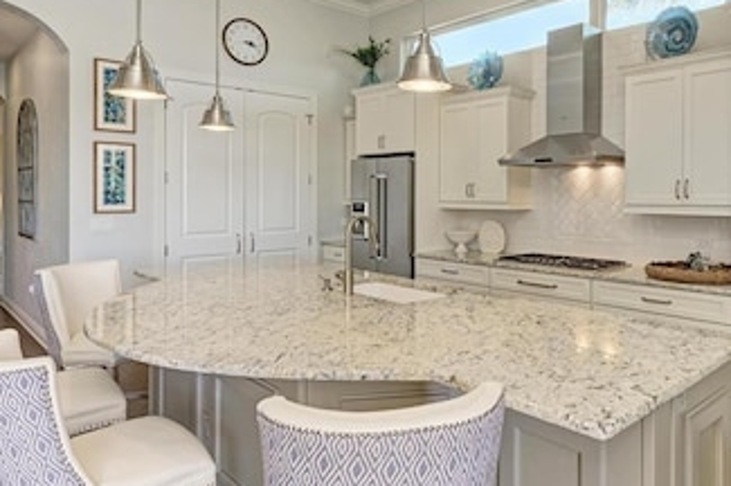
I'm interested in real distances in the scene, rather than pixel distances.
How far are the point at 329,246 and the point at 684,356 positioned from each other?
4755mm

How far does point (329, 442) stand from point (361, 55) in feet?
17.2

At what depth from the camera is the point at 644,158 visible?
3374 millimetres

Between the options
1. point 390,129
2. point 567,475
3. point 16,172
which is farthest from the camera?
point 16,172

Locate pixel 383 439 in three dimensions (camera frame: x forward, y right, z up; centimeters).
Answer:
(107, 5, -35)

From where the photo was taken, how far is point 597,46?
154 inches

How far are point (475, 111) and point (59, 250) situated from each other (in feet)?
11.7

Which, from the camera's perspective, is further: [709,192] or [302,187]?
[302,187]

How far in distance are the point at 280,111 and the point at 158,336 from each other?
4025mm

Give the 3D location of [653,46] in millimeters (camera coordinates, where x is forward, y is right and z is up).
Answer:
(3482, 1947, 1324)

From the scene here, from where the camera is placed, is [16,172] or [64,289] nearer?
[64,289]

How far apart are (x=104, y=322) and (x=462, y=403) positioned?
1.56 metres

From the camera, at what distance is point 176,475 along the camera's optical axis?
1.78 metres

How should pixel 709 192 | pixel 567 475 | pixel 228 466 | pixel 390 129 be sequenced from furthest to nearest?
pixel 390 129 → pixel 709 192 → pixel 228 466 → pixel 567 475

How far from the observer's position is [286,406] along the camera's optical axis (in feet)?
3.91

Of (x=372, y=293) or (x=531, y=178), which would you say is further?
(x=531, y=178)

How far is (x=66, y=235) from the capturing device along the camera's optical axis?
16.3ft

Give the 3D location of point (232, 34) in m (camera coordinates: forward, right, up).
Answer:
(5.37, -1.14, 1.91)

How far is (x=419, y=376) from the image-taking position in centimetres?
154

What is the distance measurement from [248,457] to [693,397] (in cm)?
149

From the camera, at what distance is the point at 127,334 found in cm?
208

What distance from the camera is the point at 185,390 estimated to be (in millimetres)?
2598

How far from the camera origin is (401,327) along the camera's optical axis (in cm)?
204
